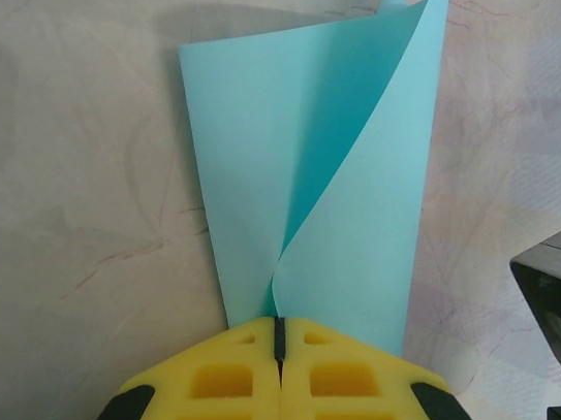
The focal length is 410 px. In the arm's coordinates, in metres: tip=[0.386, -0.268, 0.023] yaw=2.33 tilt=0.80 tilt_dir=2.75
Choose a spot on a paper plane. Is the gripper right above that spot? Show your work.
Paper plane: pixel (262, 144)
Going straight down, the gripper lands at: (269, 334)
Gap right in the picture ≈ -0.005 m
Gap up in the picture ≈ 0.046 m
Picture right, in the arm's axes = (cos(yaw), sin(yaw)) = (cos(2.33), sin(2.33)) = (-0.688, 0.725)
Picture up, in the arm's axes = (-sin(yaw), cos(yaw)) = (-0.725, -0.688)
Move = gap right × picture right + gap up × picture up = -0.005 × (-0.688, 0.725) + 0.046 × (-0.725, -0.688) = (-0.030, -0.035) m
New position = tip + move = (0.386, -0.268) + (-0.030, -0.035) = (0.356, -0.303) m
Length of the move = √((-0.030)² + (-0.035)²) = 0.046 m
Lined up (within 0.02 m)? 0.046 ≥ 0.02, so no
